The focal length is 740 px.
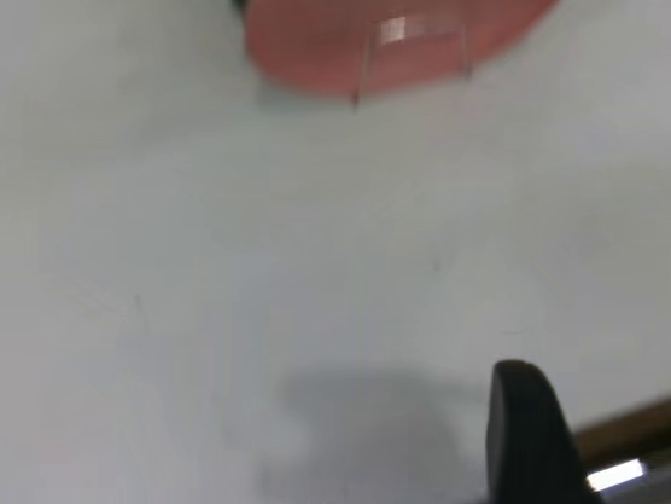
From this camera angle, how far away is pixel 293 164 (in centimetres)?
53.3

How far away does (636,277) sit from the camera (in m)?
0.502

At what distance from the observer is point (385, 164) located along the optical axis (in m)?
0.528

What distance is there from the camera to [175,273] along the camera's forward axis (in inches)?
20.80

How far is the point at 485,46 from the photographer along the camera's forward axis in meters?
0.499

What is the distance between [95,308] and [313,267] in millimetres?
156

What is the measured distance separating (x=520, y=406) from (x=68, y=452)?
1.544 feet

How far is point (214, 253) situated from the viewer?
1.733 ft

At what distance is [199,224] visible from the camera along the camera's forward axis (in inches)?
20.96

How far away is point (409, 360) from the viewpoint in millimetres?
506

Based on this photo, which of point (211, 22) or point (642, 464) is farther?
point (211, 22)

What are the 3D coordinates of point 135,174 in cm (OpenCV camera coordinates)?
(-14.4, -5.6, 54.2)

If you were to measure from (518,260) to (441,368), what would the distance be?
92 mm

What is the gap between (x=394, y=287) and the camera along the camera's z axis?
514mm

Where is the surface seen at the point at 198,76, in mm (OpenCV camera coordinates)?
(-101, -129, 549)

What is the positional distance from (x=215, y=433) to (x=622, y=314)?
0.288m

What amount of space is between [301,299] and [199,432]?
0.113m

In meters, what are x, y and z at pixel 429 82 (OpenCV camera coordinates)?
(0.067, -0.122, 0.530)

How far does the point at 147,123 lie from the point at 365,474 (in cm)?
29.3
